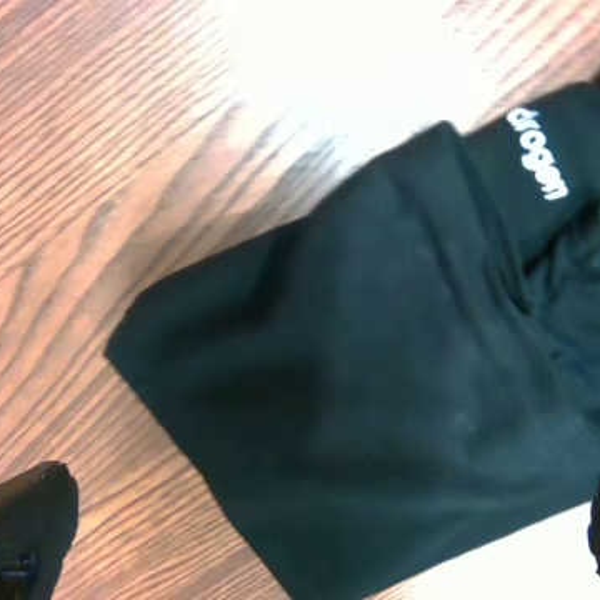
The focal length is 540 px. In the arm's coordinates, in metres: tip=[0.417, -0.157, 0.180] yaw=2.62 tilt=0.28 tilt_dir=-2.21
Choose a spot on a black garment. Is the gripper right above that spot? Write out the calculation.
Black garment: at (470, 344)
Going straight down, the gripper lands at: (323, 310)
Gap right in the picture ≈ 0.071 m
Gap up in the picture ≈ -0.017 m
Picture right, in the arm's axes = (cos(yaw), sin(yaw)) = (cos(2.62), sin(2.62)) = (-0.867, 0.498)
Picture up, in the arm's axes = (-sin(yaw), cos(yaw)) = (-0.498, -0.867)
Move = gap right × picture right + gap up × picture up = 0.071 × (-0.867, 0.498) + (-0.017) × (-0.498, -0.867) = (-0.053, 0.050) m
Target = tip + move = (0.417, -0.157) + (-0.053, 0.050) = (0.364, -0.107) m
Distance to move = √((-0.053)² + 0.050²) = 0.073 m
Lined up (within 0.02 m)? 0.073 ≥ 0.02, so no
